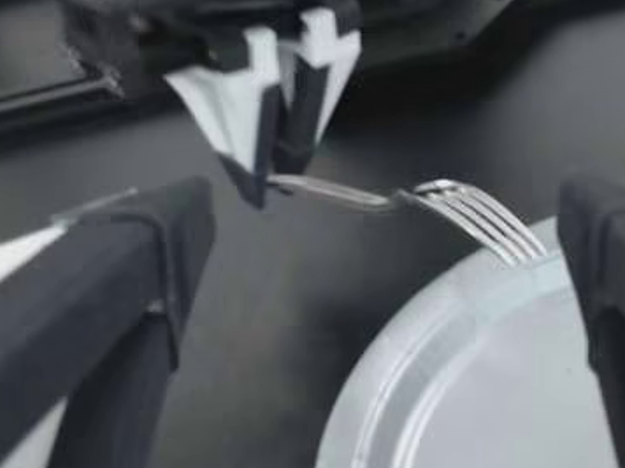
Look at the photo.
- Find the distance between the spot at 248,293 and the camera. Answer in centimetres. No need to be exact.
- 54 cm
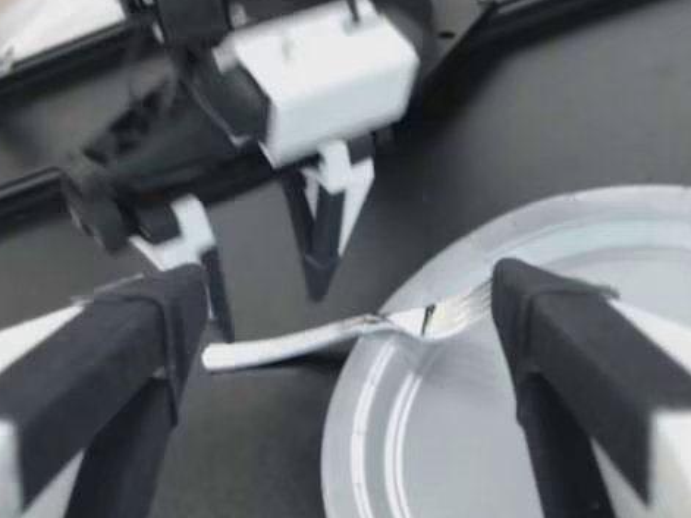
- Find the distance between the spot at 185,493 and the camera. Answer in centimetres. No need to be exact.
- 45 cm
